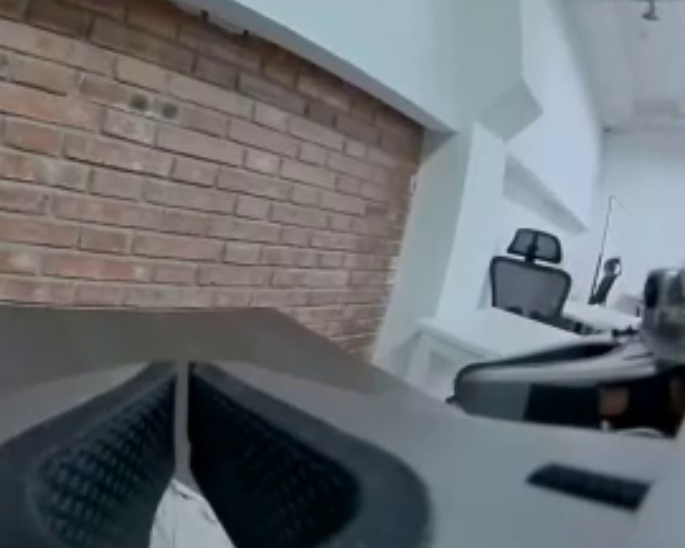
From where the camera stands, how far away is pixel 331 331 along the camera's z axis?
1370 mm

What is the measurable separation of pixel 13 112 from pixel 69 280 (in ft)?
1.148

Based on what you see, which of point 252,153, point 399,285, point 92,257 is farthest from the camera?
point 399,285

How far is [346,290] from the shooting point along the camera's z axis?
137.0cm

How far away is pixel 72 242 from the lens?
1.992 ft

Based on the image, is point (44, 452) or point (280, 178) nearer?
point (44, 452)

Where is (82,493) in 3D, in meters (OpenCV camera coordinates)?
(-0.047, 0.049, 0.064)

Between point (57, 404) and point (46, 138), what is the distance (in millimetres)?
674

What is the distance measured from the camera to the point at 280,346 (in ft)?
2.825

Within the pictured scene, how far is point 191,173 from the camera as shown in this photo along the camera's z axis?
0.773 metres

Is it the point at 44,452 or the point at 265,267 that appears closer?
the point at 44,452

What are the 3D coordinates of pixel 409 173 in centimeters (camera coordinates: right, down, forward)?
(26.6, -36.8, 150.6)

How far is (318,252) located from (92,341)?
0.736 m

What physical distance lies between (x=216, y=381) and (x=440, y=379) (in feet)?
5.094

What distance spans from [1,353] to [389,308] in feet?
4.454

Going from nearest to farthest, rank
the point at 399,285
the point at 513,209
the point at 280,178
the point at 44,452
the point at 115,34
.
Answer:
the point at 44,452 < the point at 115,34 < the point at 280,178 < the point at 399,285 < the point at 513,209

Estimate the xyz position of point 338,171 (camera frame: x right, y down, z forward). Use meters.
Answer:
(-0.002, -0.304, 1.166)

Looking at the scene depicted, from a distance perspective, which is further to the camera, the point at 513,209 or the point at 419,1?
the point at 513,209

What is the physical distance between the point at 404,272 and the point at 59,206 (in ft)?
4.137

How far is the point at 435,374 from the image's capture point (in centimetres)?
149.4

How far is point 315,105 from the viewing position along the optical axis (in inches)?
40.02

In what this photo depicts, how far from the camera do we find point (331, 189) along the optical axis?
45.72 inches

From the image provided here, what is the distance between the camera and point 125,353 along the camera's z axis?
58.5cm
